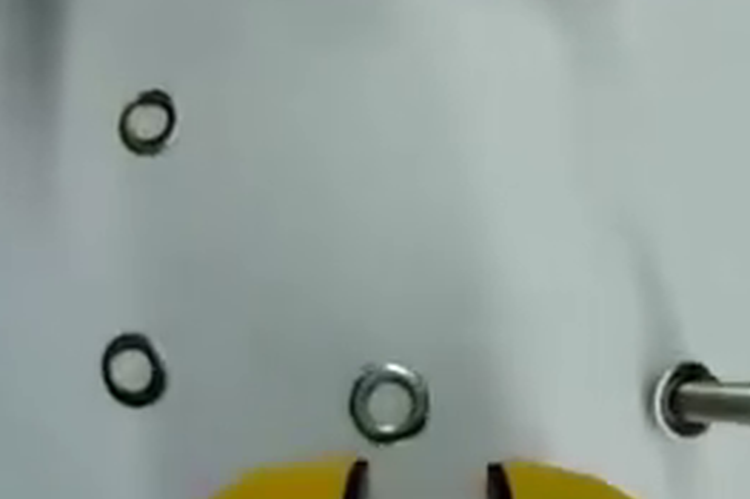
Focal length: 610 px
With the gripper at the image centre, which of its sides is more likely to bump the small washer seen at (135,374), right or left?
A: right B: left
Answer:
B
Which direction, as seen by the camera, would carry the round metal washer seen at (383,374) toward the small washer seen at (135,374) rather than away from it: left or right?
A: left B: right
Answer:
A
